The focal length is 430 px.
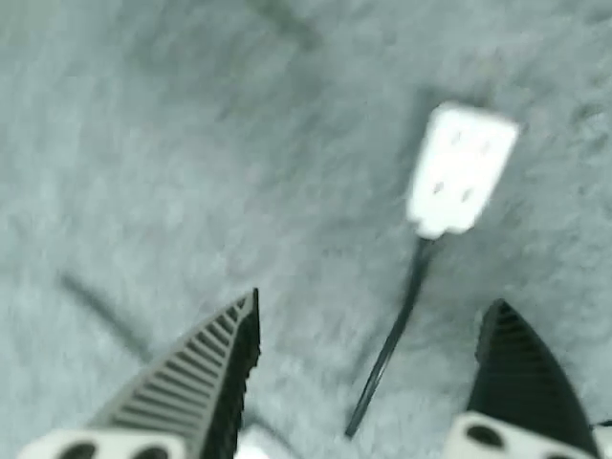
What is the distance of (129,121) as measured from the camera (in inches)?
7.47

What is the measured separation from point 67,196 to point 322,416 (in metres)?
0.178

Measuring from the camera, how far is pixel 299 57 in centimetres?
17.6

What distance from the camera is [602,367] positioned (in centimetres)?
21.2

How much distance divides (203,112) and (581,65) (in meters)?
0.153

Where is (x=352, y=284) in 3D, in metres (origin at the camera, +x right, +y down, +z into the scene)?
(0.027, 0.029, 0.212)

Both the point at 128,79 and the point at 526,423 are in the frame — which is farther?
the point at 128,79

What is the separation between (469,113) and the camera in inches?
6.67

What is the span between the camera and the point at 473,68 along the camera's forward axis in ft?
0.567

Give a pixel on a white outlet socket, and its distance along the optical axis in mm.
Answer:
(461, 171), 173 mm

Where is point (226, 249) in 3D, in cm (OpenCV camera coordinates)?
(-3.5, 1.2, 21.3)

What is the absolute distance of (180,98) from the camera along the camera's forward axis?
184mm

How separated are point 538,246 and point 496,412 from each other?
134 mm

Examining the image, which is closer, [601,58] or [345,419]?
[601,58]

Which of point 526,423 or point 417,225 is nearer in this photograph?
point 526,423

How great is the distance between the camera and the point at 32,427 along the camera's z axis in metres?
0.280

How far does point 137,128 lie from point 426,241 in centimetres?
13.9

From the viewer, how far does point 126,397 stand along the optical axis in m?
0.084
